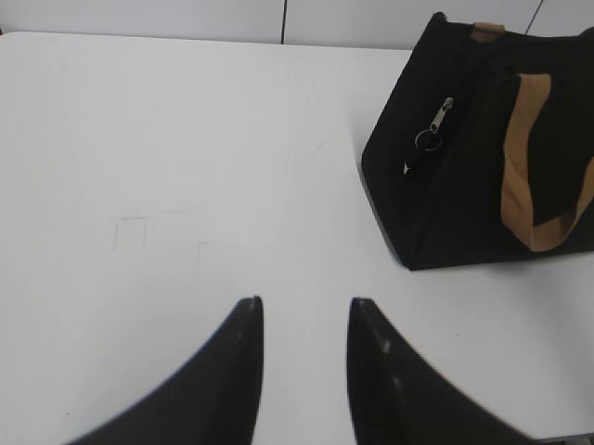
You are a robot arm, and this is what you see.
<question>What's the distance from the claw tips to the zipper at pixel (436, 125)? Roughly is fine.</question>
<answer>My estimate: 28 cm.</answer>
